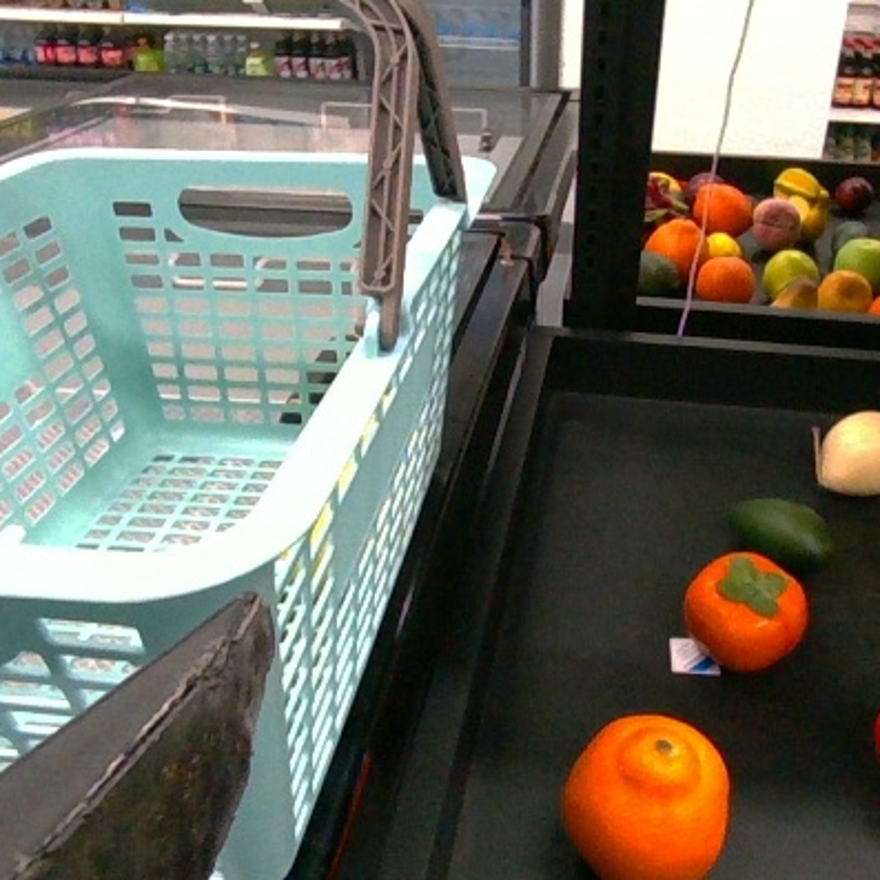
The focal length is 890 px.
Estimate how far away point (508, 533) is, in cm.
61.3
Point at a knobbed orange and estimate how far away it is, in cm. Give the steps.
Pixel: (643, 799)
Opposite edges: (561, 805), (730, 805)
Apparent size = 730 - 561 = 169 px
Real size ≈ 9.0 cm
Depth = focal length · real size / apparent size = 890 · 9.0 / 169 = 47.4 cm
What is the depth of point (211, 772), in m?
0.085
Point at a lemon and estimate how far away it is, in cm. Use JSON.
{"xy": [723, 244], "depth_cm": 128.1}
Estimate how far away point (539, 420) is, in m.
0.835
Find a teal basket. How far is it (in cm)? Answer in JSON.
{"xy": [103, 415], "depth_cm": 54.8}
